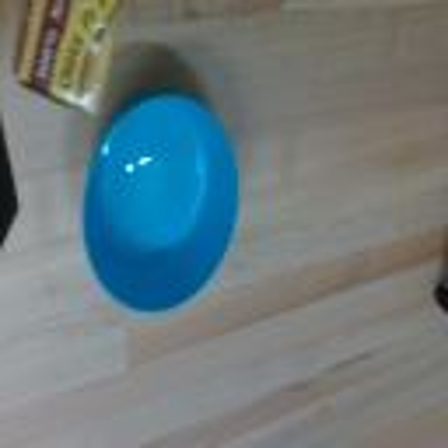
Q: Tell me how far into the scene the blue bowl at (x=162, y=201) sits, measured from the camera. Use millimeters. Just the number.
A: 422
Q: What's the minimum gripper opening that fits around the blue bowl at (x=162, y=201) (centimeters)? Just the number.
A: 13.7
